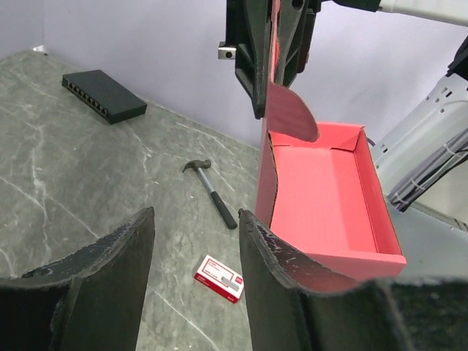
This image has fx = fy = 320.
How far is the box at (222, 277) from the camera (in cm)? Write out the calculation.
Physical span ≈ 3.9 cm
Endpoints: (214, 290), (228, 268)
Span in the image = √((228 - 214)² + (290 - 268)²) = 26 px
Distance = focal length · physical span / span in the image = 320 · 3.9 / 26 = 48.0 cm
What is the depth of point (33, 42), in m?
0.760
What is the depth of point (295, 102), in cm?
22.0
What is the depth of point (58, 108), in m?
0.619
